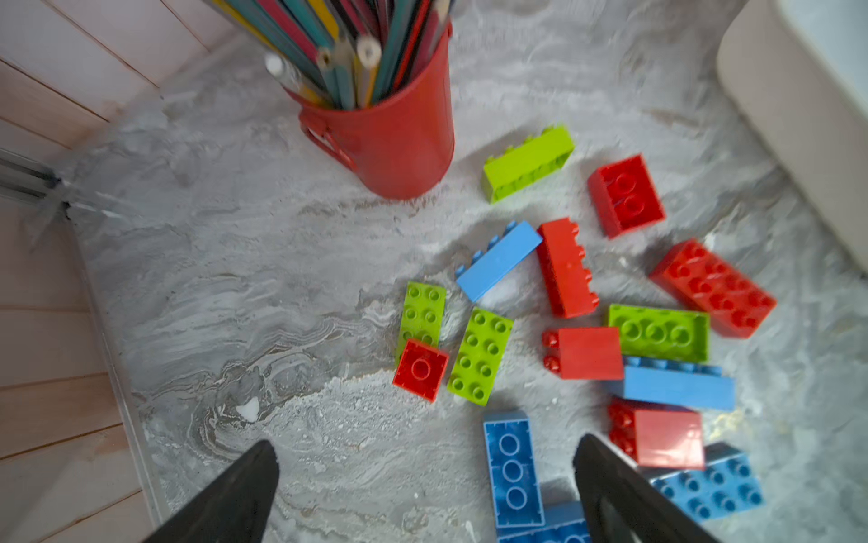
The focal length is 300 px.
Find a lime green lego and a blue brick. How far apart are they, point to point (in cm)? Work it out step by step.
Lime green lego: pixel (486, 336), depth ≈ 23.2 cm
Blue brick: pixel (511, 250), depth ≈ 21.5 cm
Offset across the image ≈ 6.2 cm
Depth offset = 23.2 - 21.5 = 1.7 cm
Total distance = sqrt(offset across the image^2 + depth offset^2) = sqrt(6.2^2 + 1.7^2) = 6.4 cm
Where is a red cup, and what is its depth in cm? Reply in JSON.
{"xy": [393, 142], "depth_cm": 17.9}
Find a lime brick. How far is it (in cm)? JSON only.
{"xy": [529, 163], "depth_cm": 22.0}
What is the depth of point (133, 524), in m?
0.28
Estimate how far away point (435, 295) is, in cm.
24.0
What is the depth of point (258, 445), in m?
0.09
